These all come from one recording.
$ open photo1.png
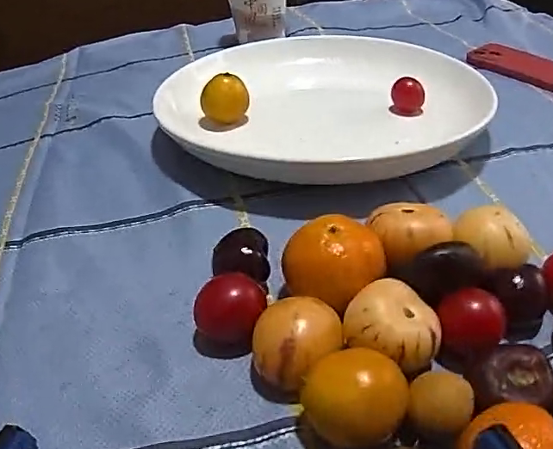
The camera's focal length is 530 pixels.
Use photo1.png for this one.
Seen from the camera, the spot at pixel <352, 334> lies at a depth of 8in.
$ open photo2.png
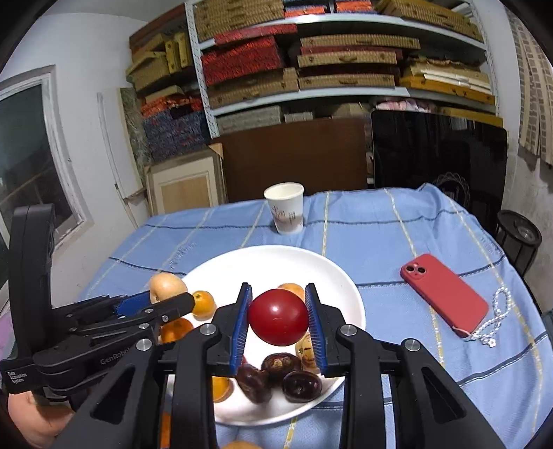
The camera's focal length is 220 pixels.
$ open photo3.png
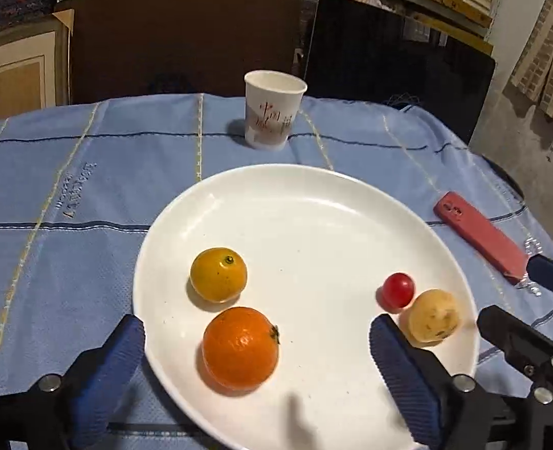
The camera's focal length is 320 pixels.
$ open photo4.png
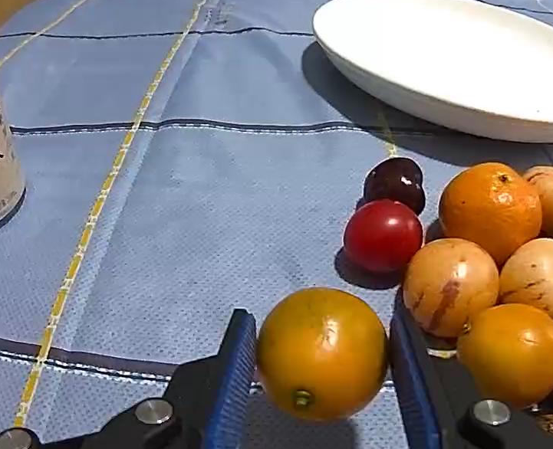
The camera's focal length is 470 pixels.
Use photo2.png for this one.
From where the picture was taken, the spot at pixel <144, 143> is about 53in away.
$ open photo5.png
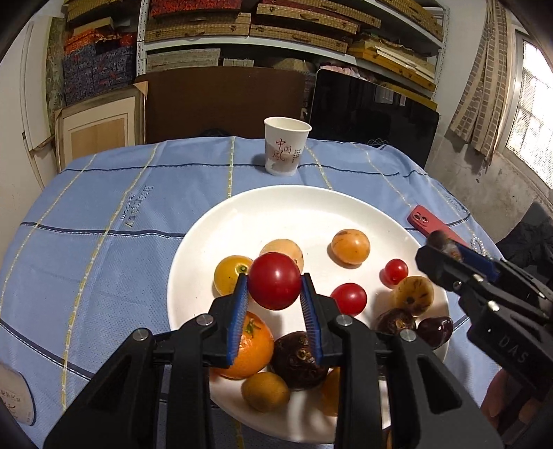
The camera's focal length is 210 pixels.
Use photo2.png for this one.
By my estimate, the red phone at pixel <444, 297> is 8in from the camera.
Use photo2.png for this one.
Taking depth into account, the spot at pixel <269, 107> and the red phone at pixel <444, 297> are 48in apart.
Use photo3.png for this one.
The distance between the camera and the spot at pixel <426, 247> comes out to 10in.
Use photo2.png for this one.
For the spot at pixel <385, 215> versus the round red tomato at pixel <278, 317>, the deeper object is the spot at pixel <385, 215>.
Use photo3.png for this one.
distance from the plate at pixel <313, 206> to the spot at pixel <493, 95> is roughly 65in
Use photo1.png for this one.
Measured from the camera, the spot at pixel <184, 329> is 10in away.
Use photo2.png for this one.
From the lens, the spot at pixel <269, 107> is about 44in away.
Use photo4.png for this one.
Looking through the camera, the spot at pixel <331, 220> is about 9in away.
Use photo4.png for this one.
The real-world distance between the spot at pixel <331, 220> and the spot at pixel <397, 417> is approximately 4in.
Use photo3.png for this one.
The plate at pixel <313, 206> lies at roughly 12in from the camera.
